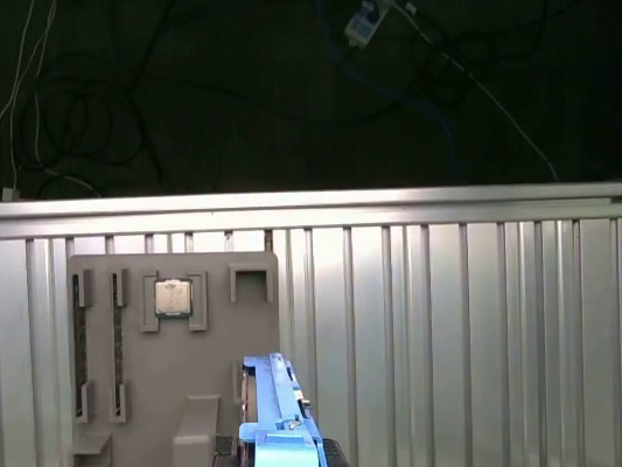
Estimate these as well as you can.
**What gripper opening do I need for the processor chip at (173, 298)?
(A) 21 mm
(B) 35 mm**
(B)

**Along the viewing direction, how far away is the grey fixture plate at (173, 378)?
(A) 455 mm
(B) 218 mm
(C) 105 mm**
(A)

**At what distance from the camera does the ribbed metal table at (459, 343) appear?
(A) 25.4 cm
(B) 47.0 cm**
(B)

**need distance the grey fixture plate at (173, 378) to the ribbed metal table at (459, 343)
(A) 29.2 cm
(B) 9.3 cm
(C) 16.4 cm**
(A)

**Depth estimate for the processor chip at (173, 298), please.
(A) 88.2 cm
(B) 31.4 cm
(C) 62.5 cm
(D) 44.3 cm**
(D)

